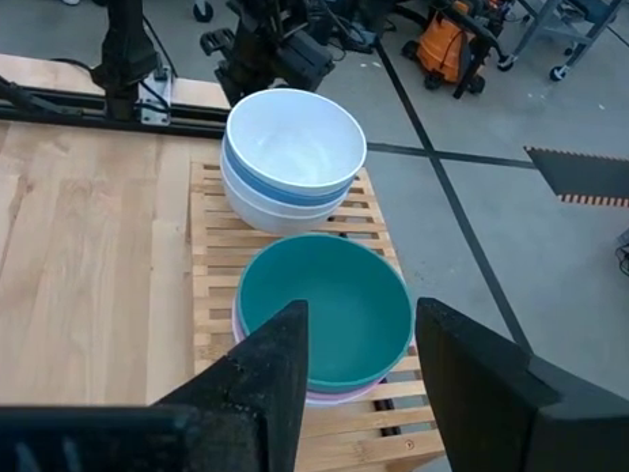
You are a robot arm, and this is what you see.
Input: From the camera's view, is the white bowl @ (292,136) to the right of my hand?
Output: No
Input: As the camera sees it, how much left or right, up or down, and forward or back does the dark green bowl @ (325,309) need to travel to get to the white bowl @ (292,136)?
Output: Left by 1.4in, up by 7.4in, forward by 4.6in
